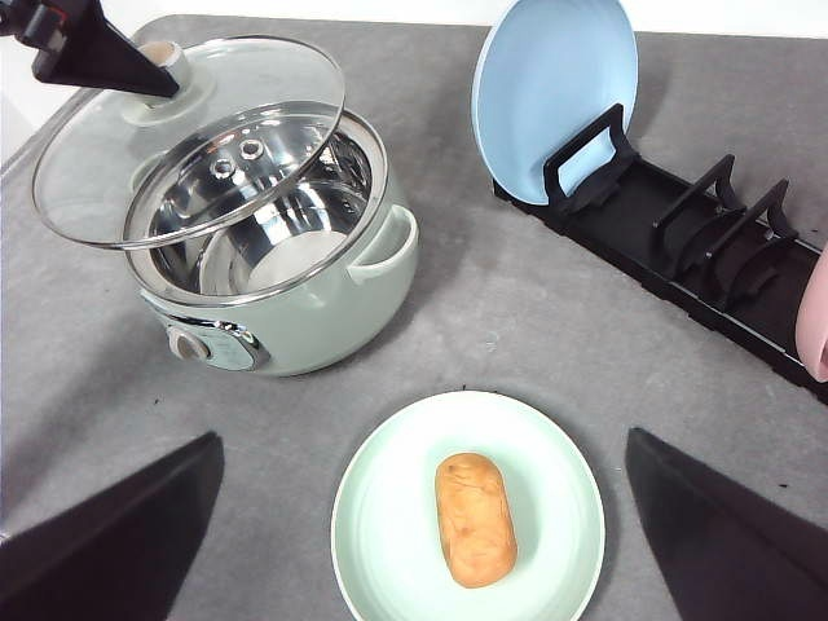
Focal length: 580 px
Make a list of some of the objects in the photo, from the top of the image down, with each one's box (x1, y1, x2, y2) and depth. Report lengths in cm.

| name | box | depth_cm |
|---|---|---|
| light blue plate | [472, 0, 638, 204] | 54.7 |
| black dish rack | [494, 104, 828, 404] | 49.6 |
| light green plate | [331, 392, 605, 621] | 44.0 |
| brown bread roll | [435, 453, 518, 589] | 38.8 |

